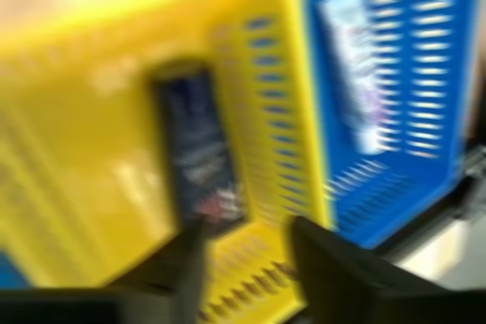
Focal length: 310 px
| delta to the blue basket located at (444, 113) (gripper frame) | right 11.6 cm, then up 2.6 cm, then forward 8.0 cm |
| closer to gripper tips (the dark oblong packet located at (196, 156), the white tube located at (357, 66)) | the dark oblong packet |
